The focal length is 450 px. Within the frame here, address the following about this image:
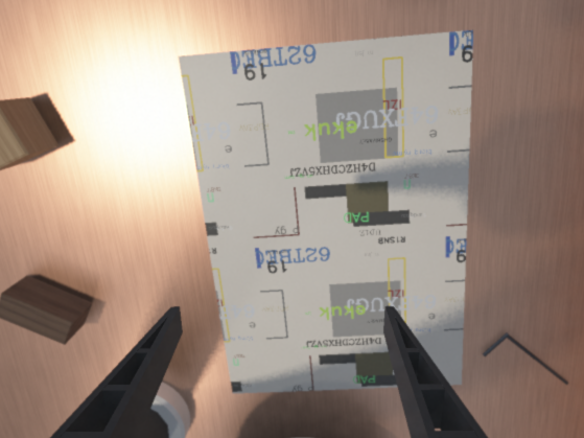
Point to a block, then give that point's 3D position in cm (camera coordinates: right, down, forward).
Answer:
[43, 309], at (-19.9, 7.3, 36.7)

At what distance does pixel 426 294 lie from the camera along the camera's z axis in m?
0.374

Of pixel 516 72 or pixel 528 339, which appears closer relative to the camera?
pixel 516 72

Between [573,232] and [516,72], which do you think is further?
[573,232]

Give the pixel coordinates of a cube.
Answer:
(8,134)

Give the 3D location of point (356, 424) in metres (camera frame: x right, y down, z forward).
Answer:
(0.062, 0.195, 0.423)

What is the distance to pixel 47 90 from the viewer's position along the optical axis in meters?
0.343

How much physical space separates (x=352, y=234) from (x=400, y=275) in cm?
5.4

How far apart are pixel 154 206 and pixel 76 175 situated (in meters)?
0.065

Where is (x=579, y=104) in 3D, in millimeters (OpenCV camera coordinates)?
(208, -83, 317)

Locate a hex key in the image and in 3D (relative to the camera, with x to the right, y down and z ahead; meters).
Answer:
(527, 351), at (0.204, 0.115, 0.381)

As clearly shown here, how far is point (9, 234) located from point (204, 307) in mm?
172

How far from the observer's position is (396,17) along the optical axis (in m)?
0.308

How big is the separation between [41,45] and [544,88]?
365 mm

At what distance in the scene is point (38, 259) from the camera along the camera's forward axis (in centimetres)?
39.0

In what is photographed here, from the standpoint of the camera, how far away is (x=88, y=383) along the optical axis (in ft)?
1.406

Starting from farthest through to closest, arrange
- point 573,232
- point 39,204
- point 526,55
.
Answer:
1. point 39,204
2. point 573,232
3. point 526,55

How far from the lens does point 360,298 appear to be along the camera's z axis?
38.0 cm

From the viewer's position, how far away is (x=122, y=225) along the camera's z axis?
374 millimetres

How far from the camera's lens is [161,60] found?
330mm
